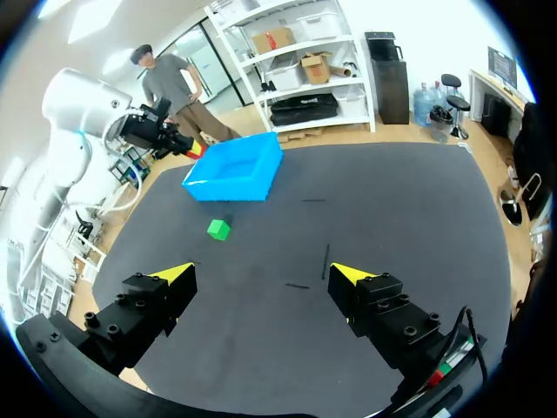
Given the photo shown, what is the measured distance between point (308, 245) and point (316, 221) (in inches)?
1.84

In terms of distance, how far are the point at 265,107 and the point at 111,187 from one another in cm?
369.8

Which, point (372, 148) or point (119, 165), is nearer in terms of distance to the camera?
point (372, 148)

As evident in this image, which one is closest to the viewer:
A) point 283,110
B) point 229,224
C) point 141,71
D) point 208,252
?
point 208,252

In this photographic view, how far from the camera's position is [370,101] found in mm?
1302

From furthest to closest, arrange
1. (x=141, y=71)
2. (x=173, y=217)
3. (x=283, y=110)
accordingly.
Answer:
(x=141, y=71) > (x=283, y=110) > (x=173, y=217)

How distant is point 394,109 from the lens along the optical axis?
1.32 meters

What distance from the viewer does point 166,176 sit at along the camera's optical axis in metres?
0.72

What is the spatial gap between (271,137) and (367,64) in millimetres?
1757

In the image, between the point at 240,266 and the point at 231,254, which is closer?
the point at 240,266

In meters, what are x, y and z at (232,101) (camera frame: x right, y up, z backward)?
(-0.780, 2.203, -3.514)

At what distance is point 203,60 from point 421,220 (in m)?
4.25

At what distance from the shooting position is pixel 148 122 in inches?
10.33

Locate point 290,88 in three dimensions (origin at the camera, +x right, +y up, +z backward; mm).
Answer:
(193, 1038, -1430)

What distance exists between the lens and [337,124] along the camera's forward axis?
5.268 ft

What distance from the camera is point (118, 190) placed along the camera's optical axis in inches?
106.33

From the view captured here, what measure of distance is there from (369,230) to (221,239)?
10.85 inches

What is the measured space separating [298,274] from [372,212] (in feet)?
0.53

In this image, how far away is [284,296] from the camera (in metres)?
0.25

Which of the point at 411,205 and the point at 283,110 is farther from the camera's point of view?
the point at 283,110

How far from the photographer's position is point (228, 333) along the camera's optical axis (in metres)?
0.23

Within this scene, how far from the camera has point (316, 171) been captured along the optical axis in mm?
395

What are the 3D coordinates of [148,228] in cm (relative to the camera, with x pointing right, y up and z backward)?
(-39.8, -8.4, -51.3)
